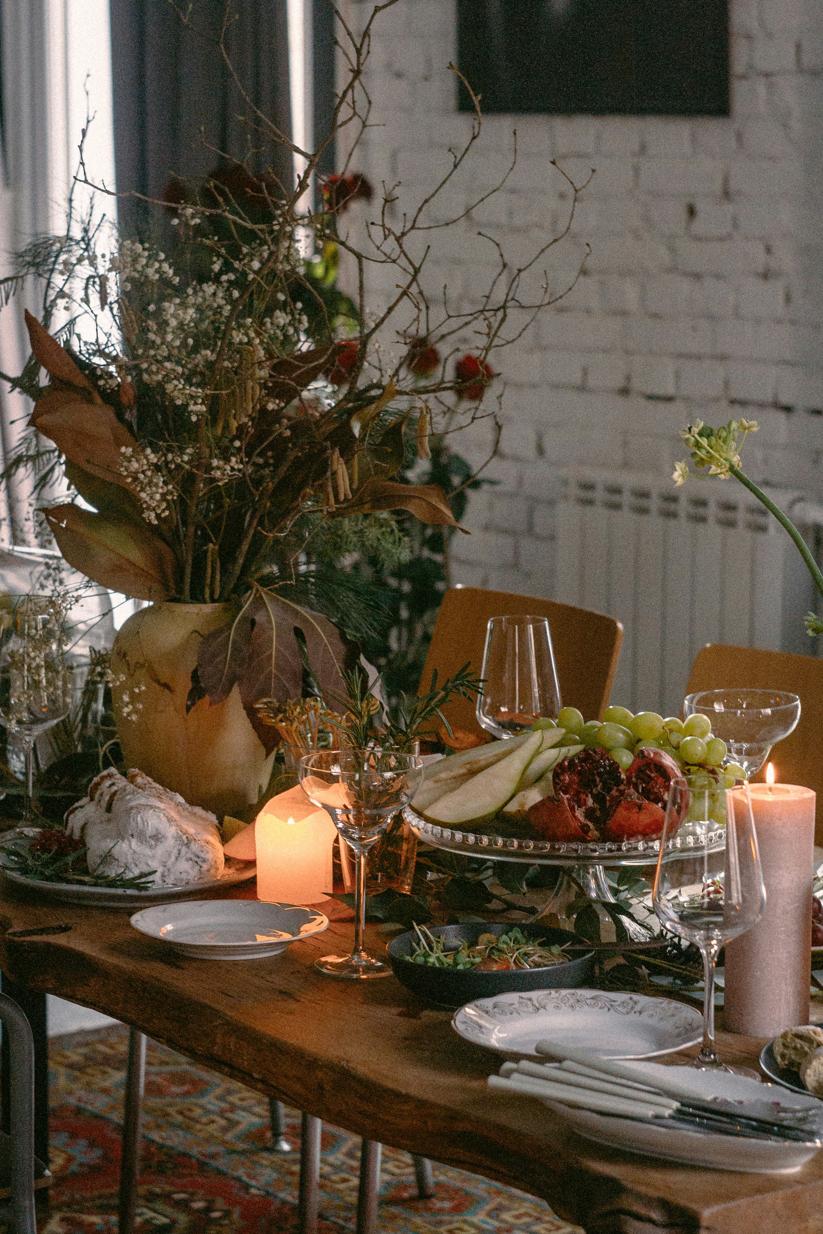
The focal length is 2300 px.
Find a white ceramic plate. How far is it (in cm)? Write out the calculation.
Pixel: (580, 1022)
Endpoints: (454, 1019), (701, 1027)
Size in pixels = sqrt((701 - 454)^2 + (1027 - 1019)^2) = 247 px
True size: about 20.7 cm
Distance from the camera = focal length * true size / size in pixels = 2300 * 20.7 / 247 = 192.8 cm
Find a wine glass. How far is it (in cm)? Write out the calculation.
Pixel: (707, 879)
Endpoints: (707, 775), (710, 1069)
Size in pixels = sqrt((710 - 707)^2 + (1069 - 775)^2) = 294 px
True size: about 23.8 cm
Distance from the camera = focal length * true size / size in pixels = 2300 * 23.8 / 294 = 186.2 cm
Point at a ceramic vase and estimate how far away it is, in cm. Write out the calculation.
Pixel: (163, 720)
Endpoints: (138, 611), (230, 813)
Size in pixels = sqrt((230 - 138)^2 + (813 - 611)^2) = 222 px
True size: about 24.1 cm
Distance from the camera = focal length * true size / size in pixels = 2300 * 24.1 / 222 = 249.7 cm
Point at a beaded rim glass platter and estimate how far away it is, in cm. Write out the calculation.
Pixel: (534, 845)
Endpoints: (411, 828), (722, 838)
Size in pixels = sqrt((722 - 411)^2 + (838 - 828)^2) = 311 px
True size: about 28.6 cm
Distance from the camera = focal length * true size / size in pixels = 2300 * 28.6 / 311 = 211.5 cm
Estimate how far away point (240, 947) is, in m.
2.112
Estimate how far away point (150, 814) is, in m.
2.310
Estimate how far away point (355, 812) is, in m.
2.097
